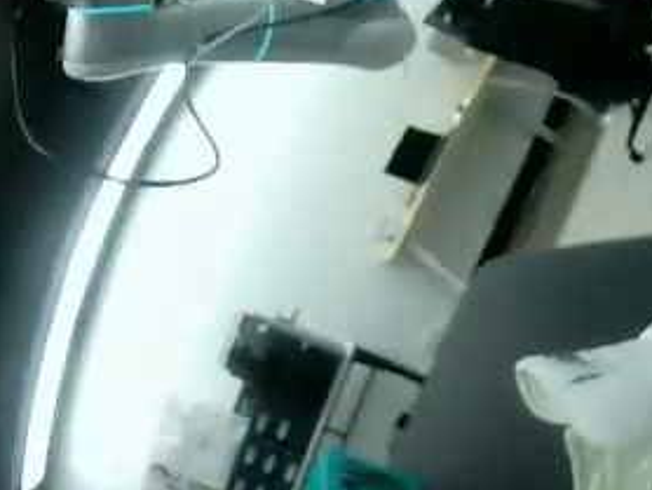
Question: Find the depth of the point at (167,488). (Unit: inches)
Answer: 122.7 inches

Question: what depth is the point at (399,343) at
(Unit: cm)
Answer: 310.4 centimetres

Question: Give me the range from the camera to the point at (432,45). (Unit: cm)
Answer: 323.6 centimetres

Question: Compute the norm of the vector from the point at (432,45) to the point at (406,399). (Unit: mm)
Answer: 2439 millimetres

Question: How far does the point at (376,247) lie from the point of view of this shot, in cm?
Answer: 314.2 centimetres

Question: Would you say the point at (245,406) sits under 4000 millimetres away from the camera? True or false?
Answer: True

